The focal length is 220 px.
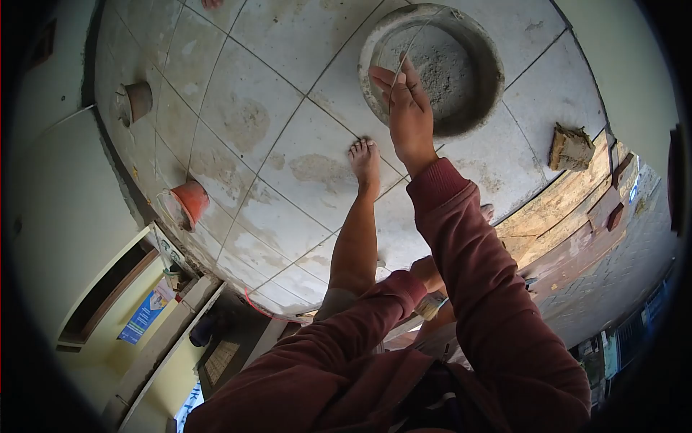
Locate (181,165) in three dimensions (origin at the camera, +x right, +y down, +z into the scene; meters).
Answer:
(-0.925, -0.093, 0.988)

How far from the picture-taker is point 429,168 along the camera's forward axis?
23.1cm

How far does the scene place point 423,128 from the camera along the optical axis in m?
0.229

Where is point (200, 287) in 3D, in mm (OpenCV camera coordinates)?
(-1282, 923, 1467)

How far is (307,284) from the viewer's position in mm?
1218

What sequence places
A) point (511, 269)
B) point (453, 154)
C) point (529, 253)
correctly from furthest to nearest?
1. point (529, 253)
2. point (453, 154)
3. point (511, 269)

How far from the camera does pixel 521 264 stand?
79.3 cm

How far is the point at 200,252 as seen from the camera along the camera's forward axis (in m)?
1.452

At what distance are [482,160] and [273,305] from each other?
1903mm

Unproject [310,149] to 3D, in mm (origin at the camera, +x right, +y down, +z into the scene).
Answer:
(-119, -106, 718)

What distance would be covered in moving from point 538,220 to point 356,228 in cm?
76.9

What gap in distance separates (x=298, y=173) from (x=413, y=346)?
65.5 centimetres

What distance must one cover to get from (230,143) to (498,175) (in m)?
0.998

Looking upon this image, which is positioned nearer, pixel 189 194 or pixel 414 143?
pixel 414 143

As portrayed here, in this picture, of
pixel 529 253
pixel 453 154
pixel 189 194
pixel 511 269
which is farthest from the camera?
pixel 189 194

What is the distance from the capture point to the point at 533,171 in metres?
0.547

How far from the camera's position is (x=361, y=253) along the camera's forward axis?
0.474m

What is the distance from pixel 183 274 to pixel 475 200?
263.0 centimetres

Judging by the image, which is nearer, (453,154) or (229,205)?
(453,154)

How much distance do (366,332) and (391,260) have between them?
2.269 feet

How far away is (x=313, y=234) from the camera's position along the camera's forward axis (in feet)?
3.100

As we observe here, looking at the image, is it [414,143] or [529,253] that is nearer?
[414,143]

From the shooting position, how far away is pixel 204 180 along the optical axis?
98.0cm
